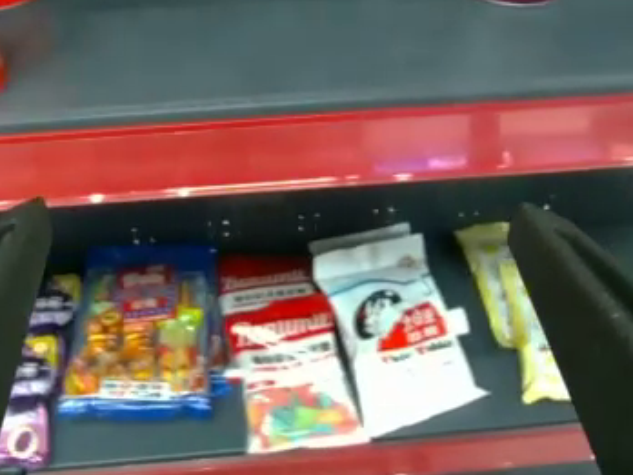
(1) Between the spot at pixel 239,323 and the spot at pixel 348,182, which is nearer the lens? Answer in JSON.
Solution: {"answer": "spot at pixel 348,182"}
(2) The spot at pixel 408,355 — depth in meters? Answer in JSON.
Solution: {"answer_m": 0.669}
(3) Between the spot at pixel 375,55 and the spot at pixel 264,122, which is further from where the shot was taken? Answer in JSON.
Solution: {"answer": "spot at pixel 375,55"}
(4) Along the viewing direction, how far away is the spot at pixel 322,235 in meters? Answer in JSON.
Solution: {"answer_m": 0.808}
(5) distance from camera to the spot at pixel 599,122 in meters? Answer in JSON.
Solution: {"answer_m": 0.352}
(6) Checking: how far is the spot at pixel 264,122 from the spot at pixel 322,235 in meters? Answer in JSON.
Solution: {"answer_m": 0.494}
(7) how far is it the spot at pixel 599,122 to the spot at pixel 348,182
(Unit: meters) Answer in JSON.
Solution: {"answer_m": 0.143}
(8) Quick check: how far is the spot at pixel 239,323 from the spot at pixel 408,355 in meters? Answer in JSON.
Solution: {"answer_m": 0.190}
